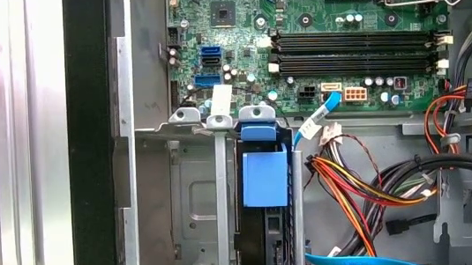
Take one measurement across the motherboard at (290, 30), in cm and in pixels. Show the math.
Real size ≈ 23.8 cm
Edges: (168, 30), (445, 30)
Apparent size = 445 − 168 = 277 px
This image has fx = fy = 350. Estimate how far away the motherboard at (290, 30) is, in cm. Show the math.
Distance from the camera = focal length × real size / apparent size = 350 × 23.8 / 277 = 30.1 cm
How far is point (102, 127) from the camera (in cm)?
15.1
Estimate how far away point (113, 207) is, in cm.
15.2
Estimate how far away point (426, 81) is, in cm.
30.8
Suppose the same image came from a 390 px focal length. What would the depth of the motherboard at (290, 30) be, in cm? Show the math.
Distance from the camera = focal length × real size / apparent size = 390 × 23.8 / 277 = 33.5 cm
